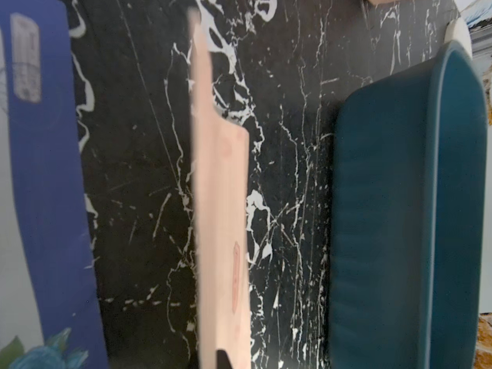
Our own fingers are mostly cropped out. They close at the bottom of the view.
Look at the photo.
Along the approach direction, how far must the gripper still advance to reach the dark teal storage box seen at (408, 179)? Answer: About 3.2 in.
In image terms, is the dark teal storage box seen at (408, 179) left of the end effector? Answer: Nope.
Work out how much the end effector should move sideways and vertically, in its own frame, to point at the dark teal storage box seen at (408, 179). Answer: 4.5 in to the right, 1.5 in up.
